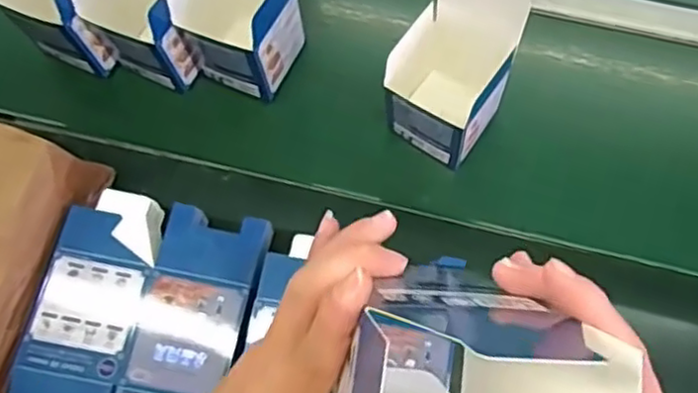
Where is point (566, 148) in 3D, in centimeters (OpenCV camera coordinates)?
(23.8, -5.3, 69.7)

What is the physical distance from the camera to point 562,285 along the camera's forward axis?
23.6 cm

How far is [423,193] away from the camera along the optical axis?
2.419 ft

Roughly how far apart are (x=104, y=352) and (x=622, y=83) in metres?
0.537

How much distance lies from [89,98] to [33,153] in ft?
1.085

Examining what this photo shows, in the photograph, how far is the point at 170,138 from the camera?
0.881 metres

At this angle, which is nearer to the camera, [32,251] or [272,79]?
[32,251]

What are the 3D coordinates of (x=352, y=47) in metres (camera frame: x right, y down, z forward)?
(0.007, -0.160, 0.696)

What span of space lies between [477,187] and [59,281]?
0.419 m

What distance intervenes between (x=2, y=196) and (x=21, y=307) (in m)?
0.086

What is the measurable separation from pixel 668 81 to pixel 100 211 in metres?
0.546

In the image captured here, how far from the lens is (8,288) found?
526 millimetres

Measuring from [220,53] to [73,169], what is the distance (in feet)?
0.532

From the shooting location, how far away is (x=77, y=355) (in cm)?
53.8

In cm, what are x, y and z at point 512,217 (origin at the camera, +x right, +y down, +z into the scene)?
(18.7, 2.2, 73.3)

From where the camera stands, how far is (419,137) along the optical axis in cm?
62.5

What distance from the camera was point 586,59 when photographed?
2.146ft

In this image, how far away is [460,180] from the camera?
2.399 ft

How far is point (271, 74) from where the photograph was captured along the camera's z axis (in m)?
0.642
